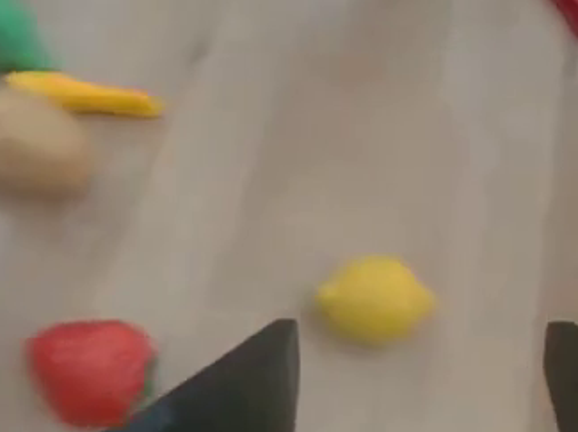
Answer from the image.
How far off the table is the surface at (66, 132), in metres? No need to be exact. 0.03 metres.
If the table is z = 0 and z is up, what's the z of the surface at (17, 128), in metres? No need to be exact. 0.04 metres.
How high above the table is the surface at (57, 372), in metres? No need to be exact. 0.04 metres.
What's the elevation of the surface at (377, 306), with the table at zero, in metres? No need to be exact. 0.04 metres.
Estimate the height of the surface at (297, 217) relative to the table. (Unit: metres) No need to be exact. 0.00 metres.
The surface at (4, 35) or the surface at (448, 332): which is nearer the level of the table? The surface at (448, 332).
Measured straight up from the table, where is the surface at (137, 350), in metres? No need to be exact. 0.04 metres.
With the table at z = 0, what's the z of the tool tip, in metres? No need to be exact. 0.18 metres.
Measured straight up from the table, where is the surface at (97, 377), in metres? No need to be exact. 0.04 metres.
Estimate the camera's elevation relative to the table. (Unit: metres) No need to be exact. 0.28 metres.
